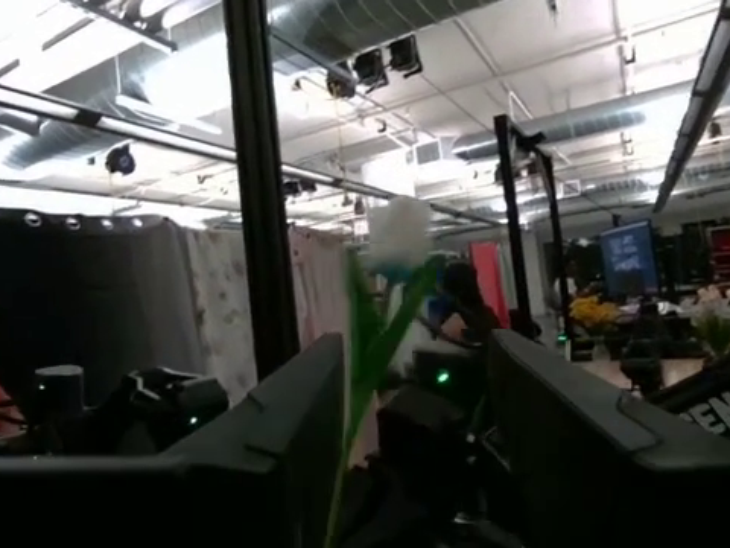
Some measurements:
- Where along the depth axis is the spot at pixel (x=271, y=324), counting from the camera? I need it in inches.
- It's 18.2 in away.
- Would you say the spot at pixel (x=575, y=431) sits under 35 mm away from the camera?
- No.
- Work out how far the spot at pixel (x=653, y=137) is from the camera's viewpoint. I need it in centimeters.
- Roughly 501.5 cm.
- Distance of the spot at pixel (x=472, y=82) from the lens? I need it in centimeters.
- It's 446.0 cm away.
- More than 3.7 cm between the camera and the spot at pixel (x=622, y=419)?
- Yes.
